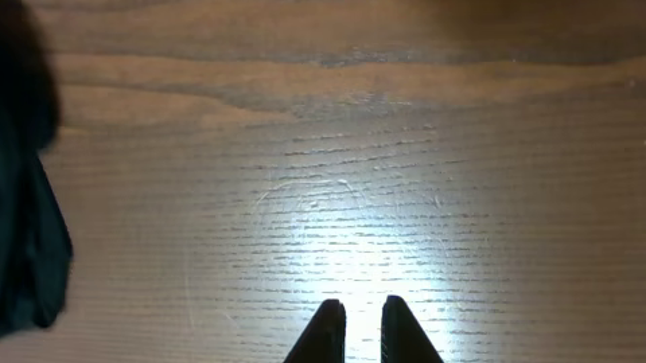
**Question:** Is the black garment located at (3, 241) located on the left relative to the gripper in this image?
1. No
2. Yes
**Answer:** 2

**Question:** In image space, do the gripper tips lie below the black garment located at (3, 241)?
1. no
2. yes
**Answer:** 2

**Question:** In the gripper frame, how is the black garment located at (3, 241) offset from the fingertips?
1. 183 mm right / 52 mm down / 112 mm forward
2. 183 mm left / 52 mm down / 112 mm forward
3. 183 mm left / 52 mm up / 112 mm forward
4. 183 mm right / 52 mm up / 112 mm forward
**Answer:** 2

